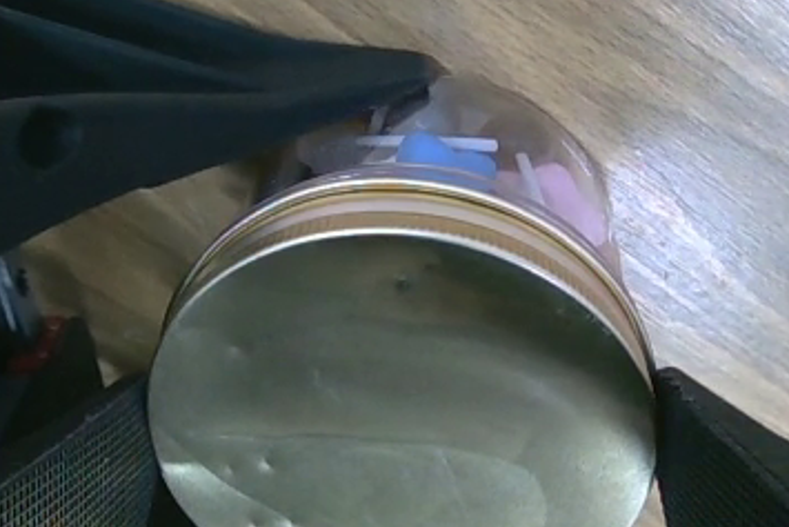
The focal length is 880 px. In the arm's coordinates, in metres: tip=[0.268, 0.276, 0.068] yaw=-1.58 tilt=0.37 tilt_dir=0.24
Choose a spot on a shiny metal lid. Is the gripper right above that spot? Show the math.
Shiny metal lid: at (401, 401)
Where the gripper would land: (404, 389)
Error right in the image ≈ 0.002 m
Error up in the image ≈ 0.009 m
Image right, in the arm's axes = (cos(yaw), sin(yaw)) = (cos(-1.58), sin(-1.58)) = (-0.009, -1.000)
Image up, in the arm's axes = (-sin(yaw), cos(yaw)) = (1.000, -0.009)
Move = error right × image right + error up × image up = 0.002 × (-0.009, -1.000) + 0.009 × (1.000, -0.009) = (0.009, -0.002) m
Goal = tip + move = (0.268, 0.276) + (0.009, -0.002) = (0.277, 0.274) m
Distance to move = √(0.009² + (-0.002)²) = 0.009 m
Lined up (within 0.02 m)? 0.009 < 0.02, so yes
